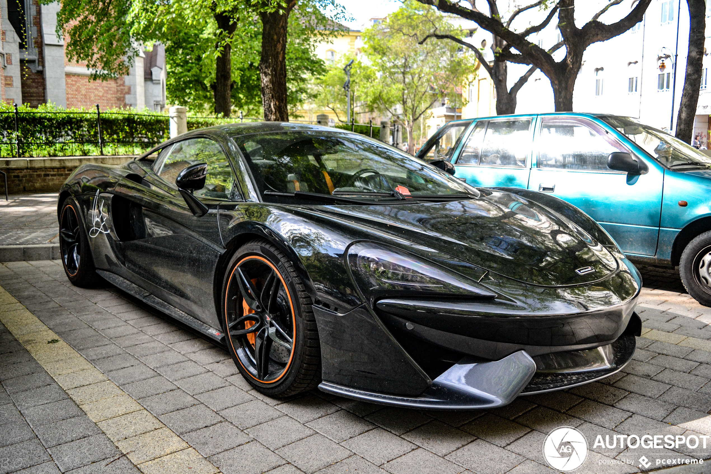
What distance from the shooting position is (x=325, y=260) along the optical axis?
8.34 feet

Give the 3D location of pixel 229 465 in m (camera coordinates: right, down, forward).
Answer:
(-0.50, 0.91, 2.27)

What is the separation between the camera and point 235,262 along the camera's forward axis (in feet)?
9.89

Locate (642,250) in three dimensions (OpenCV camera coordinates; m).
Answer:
(2.51, 0.12, 5.00)

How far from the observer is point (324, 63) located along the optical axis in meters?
33.2

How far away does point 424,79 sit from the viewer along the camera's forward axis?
3762 cm

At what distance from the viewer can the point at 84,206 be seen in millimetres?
4715

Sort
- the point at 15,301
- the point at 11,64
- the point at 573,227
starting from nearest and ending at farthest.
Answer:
1. the point at 573,227
2. the point at 15,301
3. the point at 11,64

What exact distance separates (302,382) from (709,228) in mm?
3802

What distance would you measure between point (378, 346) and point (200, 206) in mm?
1536

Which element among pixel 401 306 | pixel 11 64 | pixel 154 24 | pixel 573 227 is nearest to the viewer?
pixel 401 306

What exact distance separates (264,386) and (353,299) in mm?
810

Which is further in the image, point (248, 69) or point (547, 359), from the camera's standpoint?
point (248, 69)

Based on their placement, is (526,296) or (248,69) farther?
(248,69)

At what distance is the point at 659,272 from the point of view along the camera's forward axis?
19.6ft

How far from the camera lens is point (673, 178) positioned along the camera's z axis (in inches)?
190

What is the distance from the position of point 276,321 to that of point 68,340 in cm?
178

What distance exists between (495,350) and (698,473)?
0.85m

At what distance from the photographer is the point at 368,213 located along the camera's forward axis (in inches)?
114

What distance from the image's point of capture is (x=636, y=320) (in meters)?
2.88

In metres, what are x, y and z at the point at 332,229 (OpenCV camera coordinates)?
(-0.10, -0.03, 2.63)

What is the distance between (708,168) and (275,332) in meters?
4.31

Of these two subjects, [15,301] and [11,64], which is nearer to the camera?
[15,301]
